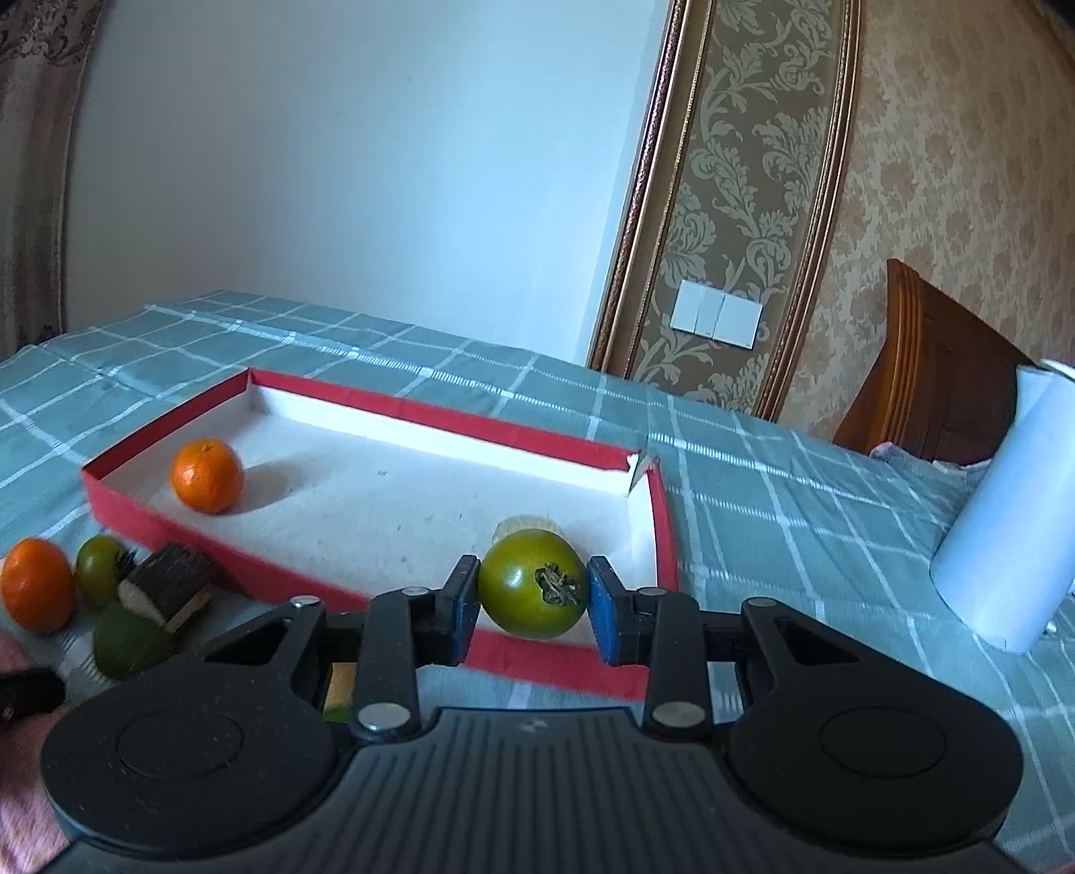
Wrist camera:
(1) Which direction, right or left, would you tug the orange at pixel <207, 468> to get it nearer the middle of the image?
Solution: right
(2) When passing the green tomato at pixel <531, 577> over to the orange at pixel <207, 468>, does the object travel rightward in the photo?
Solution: no
